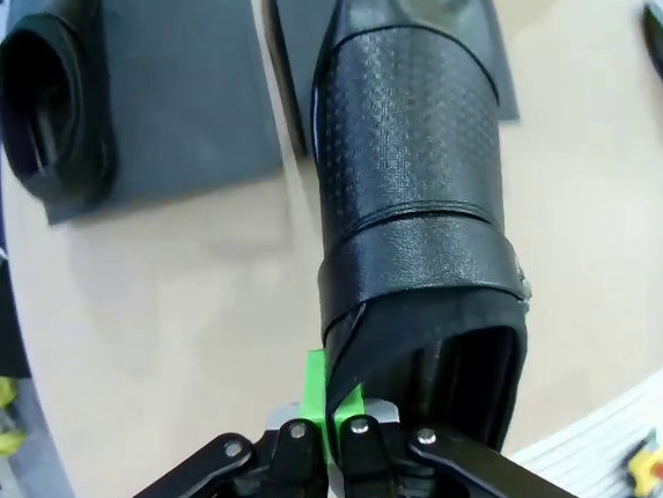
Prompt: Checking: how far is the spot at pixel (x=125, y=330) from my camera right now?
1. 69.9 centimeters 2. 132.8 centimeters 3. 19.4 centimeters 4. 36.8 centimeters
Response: 4. 36.8 centimeters

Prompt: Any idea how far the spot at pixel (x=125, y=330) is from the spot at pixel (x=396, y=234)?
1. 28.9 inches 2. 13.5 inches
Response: 2. 13.5 inches

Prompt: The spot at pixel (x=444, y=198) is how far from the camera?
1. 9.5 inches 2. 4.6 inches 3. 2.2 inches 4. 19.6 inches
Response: 2. 4.6 inches

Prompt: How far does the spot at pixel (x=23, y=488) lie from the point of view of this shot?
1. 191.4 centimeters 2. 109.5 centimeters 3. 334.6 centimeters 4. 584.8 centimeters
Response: 2. 109.5 centimeters

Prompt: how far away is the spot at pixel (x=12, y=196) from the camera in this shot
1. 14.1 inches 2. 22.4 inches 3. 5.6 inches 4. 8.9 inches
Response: 1. 14.1 inches

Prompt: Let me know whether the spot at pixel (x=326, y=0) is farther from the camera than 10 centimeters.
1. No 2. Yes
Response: 2. Yes

